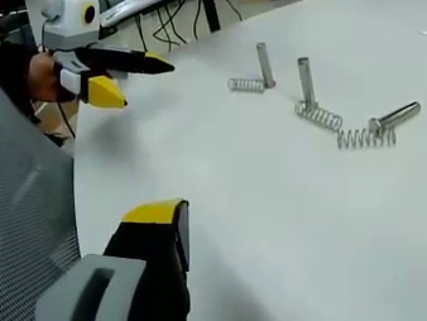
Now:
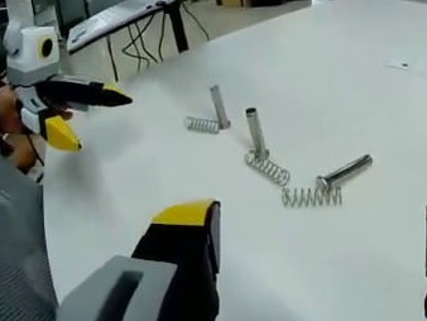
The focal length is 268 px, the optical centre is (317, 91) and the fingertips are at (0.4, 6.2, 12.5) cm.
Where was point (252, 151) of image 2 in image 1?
[302, 101]
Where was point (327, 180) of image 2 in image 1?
[381, 121]
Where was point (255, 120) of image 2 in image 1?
[307, 69]
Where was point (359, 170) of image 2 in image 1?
[410, 113]
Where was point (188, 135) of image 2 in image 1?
[232, 96]
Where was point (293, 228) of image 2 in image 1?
[348, 167]
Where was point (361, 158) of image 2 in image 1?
[410, 104]
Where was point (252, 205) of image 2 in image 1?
[303, 151]
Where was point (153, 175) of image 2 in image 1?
[196, 131]
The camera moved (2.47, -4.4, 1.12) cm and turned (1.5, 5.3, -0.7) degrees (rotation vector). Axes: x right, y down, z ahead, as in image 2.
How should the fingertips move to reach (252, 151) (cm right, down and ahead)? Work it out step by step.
In image 1: (302, 101)
Lens distortion: small
Corrected for the turn = (302, 101) rotated by (-1.5, -5.3, 0.7) degrees = (277, 108)
Parallax in y = 108 - 151 = -43 px
Pixels from centre = 108 - 91 = 17 px
Depth = (focal length * move down - pixels from centre * move ahead) / parallax = (268 * (-4.4) - 17 * 1.12) / (-43) = (-1179.2 - 19.04) / (-43) = -1198.24 / (-43) = 27.9 cm
Right of the camera ~ -7.1 cm
Down from the camera ~ 6.4 cm
Offset = (right, down, depth) - fingertips = (-7.1, 6.4, 27.9) - (0.4, 6.2, 12.5) = (-7.5, 0.2, 15.4) cm
Is that point where the fingertips would close? no
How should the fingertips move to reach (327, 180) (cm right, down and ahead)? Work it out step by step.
In image 1: (381, 121)
Lens distortion: small
Corrected for the turn = (381, 121) rotated by (-1.5, -5.3, 0.7) degrees = (355, 128)
Parallax in y = 128 - 180 = -52 px
Pixels from centre = 128 - 91 = 37 px
Depth = (focal length * move down - pixels from centre * move ahead) / parallax = (268 * (-4.4) - 37 * 1.12) / (-52) = (-1179.2 - 41.44) / (-52) = -1220.64 / (-52) = 23.5 cm
Right of the camera ~ 0.9 cm
Down from the camera ~ 8.1 cm
Offset = (right, down, depth) - fingertips = (0.9, 8.1, 23.5) - (0.4, 6.2, 12.5) = (0.5, 1.9, 11.0) cm
Is that point where the fingertips would close? no
